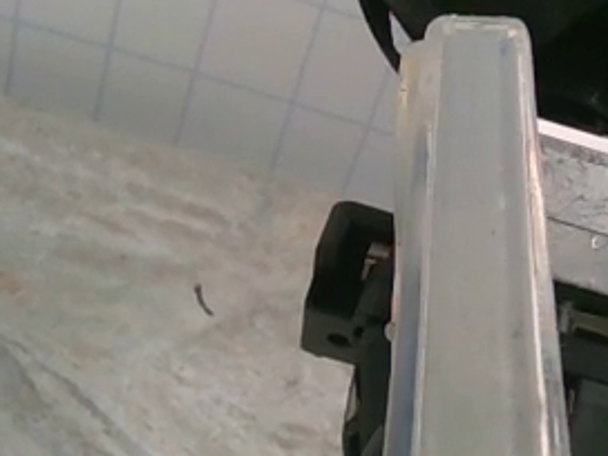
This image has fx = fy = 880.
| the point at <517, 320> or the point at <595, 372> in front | The point at <517, 320>. |
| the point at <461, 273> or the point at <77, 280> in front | The point at <461, 273>. |
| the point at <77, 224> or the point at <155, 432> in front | The point at <155, 432>. |
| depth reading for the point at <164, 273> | 0.563 meters. |
